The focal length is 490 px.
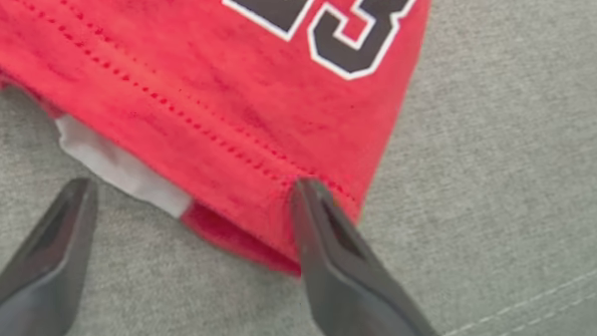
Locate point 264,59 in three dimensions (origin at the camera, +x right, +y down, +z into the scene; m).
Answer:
(-0.008, -0.024, 0.109)

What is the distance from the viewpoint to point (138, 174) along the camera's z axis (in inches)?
4.20

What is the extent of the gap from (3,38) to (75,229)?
45 millimetres

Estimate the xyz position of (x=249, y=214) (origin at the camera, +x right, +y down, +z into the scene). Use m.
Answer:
(-0.011, 0.010, 0.110)

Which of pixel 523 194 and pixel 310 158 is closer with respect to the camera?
pixel 310 158

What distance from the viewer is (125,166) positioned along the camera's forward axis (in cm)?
10.6

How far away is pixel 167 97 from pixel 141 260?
37mm

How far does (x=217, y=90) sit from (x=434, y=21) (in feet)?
0.302

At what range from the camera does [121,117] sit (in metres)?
0.098

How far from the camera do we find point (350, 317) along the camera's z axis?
0.084 meters

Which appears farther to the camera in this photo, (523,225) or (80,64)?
(523,225)

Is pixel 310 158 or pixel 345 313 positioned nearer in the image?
pixel 345 313

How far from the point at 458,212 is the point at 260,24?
0.078 metres

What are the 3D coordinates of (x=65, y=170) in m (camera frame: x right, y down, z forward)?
(-0.052, 0.000, 0.102)

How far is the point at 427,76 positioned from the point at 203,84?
3.13 inches

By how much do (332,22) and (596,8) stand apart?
0.145m

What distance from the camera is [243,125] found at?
0.110m

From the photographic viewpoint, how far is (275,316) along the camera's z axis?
0.116m

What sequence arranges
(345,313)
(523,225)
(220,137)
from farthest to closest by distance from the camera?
(523,225) → (220,137) → (345,313)

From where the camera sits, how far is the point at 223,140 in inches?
4.19

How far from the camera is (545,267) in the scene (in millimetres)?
159

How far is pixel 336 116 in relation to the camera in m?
0.115

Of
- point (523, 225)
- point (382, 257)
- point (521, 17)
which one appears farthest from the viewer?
point (521, 17)
